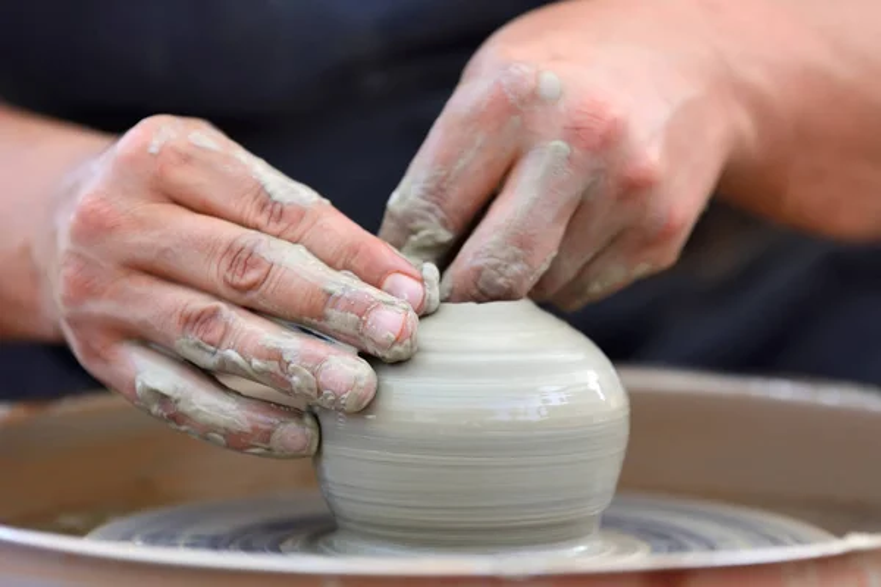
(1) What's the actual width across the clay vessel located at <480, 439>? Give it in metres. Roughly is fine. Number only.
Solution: 0.10
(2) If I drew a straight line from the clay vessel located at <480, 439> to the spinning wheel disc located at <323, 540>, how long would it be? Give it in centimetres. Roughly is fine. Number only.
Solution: 8
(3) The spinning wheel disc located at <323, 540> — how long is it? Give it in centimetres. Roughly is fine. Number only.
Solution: 25
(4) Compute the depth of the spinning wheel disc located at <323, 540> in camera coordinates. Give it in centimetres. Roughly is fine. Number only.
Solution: 63
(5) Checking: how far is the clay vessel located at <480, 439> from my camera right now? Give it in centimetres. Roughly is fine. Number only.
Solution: 57
